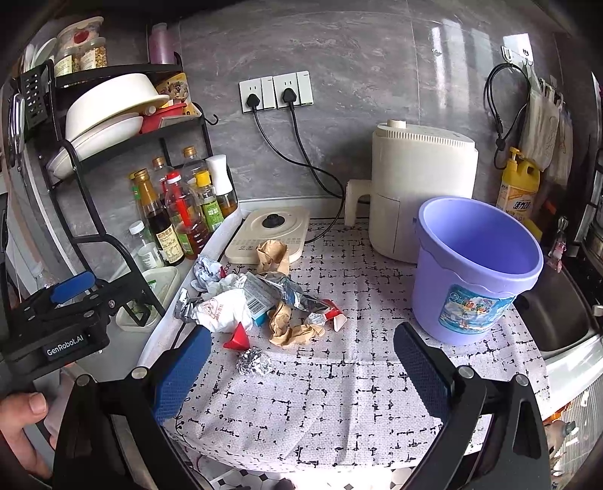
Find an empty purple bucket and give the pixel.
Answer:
(477,264)

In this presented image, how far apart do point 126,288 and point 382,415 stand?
11.83 inches

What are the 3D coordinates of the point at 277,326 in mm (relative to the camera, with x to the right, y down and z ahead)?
(-35, 101, 332)

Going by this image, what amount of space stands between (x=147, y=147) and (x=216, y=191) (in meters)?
0.26

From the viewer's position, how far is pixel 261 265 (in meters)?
0.43

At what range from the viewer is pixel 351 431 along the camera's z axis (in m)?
0.21

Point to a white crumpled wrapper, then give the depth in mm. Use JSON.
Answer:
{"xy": [222, 313], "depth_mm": 342}

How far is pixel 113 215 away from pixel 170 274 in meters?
0.22

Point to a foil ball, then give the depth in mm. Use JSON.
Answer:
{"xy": [253, 362], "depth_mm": 272}

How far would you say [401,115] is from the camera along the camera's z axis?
1.457 ft

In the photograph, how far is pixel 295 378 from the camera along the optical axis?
11.27 inches

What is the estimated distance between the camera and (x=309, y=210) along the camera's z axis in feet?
2.06

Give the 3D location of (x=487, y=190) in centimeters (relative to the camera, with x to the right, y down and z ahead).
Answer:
(54.6, -20.2, 49.7)

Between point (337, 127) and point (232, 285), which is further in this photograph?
point (337, 127)

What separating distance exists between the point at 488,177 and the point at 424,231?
0.50 metres

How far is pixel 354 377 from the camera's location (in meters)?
0.28

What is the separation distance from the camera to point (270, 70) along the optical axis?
41.6 centimetres

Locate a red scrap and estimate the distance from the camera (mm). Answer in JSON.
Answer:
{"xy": [237, 336], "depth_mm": 317}

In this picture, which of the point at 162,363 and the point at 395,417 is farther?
the point at 395,417

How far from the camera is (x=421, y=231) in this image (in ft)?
0.81

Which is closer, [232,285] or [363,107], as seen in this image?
[232,285]

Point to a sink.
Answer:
[554, 313]
